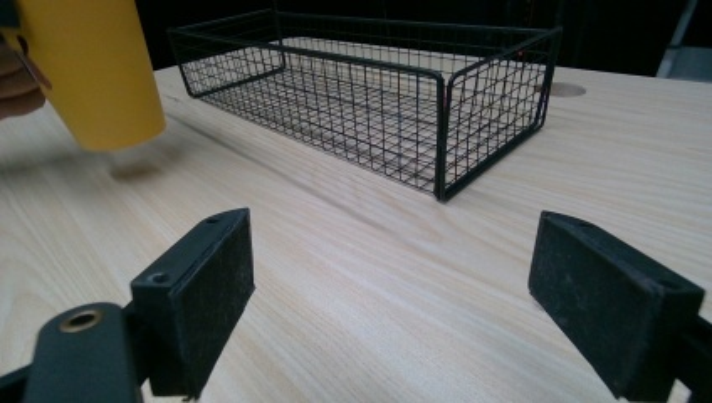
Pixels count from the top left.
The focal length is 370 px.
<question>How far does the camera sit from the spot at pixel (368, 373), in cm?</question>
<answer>Roughly 14.0 cm</answer>
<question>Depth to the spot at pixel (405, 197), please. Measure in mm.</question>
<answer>Roughly 235 mm</answer>
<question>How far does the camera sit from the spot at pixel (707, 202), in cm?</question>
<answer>Roughly 20.7 cm</answer>
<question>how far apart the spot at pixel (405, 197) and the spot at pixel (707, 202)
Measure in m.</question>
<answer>Roughly 0.171 m</answer>
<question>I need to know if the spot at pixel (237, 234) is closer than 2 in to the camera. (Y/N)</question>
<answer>N</answer>
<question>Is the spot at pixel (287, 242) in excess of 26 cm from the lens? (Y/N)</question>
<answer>N</answer>
